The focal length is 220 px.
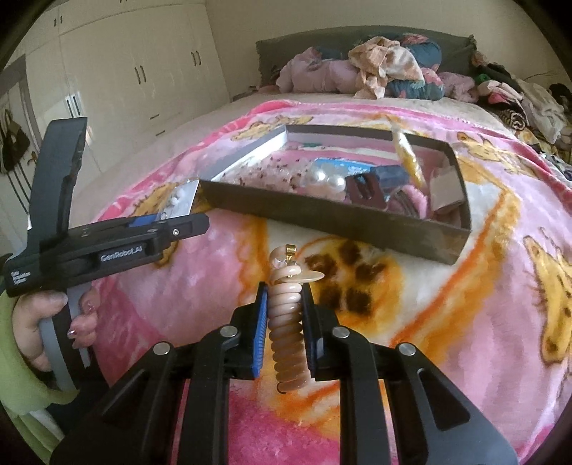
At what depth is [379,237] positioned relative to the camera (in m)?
0.17

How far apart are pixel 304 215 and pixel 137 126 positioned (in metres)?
2.39

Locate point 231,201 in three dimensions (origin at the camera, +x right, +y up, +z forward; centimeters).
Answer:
(-6.2, 3.9, 24.9)

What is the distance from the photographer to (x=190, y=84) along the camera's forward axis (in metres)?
1.99

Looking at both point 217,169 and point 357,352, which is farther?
point 217,169

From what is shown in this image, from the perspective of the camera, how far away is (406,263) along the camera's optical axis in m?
0.16

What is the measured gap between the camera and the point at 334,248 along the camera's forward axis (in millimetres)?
184

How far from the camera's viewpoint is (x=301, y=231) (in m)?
0.21

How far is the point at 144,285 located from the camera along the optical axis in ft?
0.65

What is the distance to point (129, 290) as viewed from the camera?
0.20m

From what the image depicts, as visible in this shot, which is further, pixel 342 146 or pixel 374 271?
pixel 342 146

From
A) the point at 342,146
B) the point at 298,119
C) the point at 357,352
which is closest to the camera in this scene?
the point at 357,352

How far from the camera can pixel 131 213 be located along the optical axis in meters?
0.33

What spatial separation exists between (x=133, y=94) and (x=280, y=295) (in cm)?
252.7

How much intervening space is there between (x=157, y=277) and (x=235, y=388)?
14.6cm

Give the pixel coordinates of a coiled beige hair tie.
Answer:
(287, 329)

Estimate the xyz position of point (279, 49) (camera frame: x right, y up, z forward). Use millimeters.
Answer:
(-44, 1863, 1613)
